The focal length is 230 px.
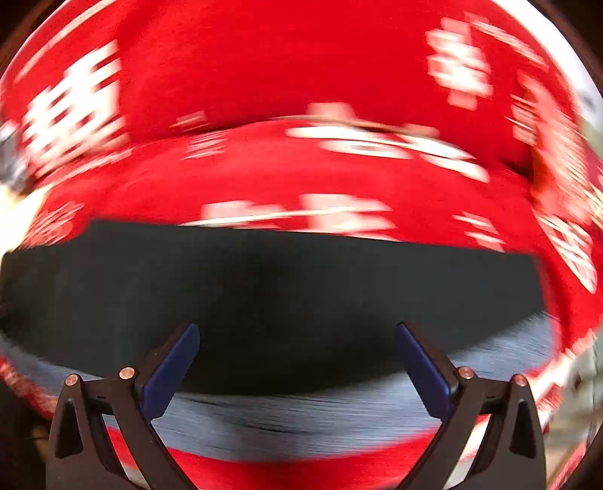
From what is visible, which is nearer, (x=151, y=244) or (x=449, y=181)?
(x=151, y=244)

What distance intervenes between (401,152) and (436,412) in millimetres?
390

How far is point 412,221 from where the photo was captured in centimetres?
23.6

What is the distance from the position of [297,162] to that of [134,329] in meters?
0.270

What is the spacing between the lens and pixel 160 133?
356mm

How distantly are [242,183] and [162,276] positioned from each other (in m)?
0.148

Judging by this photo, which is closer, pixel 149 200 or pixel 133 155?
pixel 149 200

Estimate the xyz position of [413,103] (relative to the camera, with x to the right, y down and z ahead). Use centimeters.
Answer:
(21.5, -28.2, 32.1)

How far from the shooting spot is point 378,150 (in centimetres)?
33.6

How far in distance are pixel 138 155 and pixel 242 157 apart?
0.248 m

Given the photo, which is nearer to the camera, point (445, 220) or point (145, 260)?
point (145, 260)

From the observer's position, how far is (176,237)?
18.6 cm

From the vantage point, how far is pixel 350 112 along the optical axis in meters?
0.352

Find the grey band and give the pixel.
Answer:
[302,418]

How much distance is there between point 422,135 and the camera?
1.240 feet

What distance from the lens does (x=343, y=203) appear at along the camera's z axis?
245 millimetres

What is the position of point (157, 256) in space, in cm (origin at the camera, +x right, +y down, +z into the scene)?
(-12.0, 0.0, 17.6)

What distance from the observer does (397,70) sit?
274 mm
